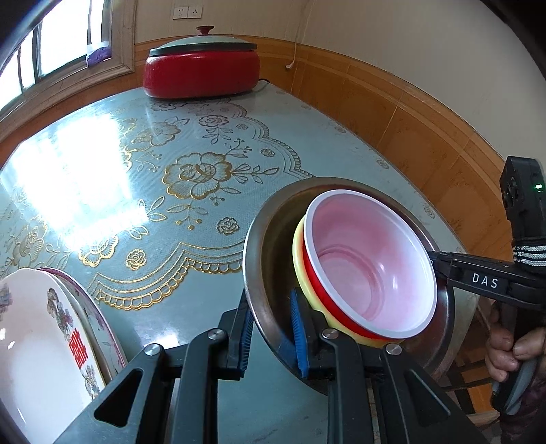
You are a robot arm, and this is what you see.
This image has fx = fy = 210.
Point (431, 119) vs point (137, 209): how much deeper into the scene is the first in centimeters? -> 44.9 centimeters
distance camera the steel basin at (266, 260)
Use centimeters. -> 12.7 centimeters
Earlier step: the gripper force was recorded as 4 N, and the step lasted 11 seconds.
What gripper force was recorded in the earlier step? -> The recorded gripper force was 4 N.
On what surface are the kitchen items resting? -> They are resting on a table covered with a bluish-grey cloth bearing a gold floral pattern.
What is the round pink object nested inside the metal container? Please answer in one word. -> Bowl
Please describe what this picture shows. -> A dark gripper reaches towards a metal basin holding nested colourful bowls on a patterned tablecloth, with floral-decorated dishware to the left and a lidded red pot in the background.
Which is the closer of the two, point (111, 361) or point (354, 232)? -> point (111, 361)
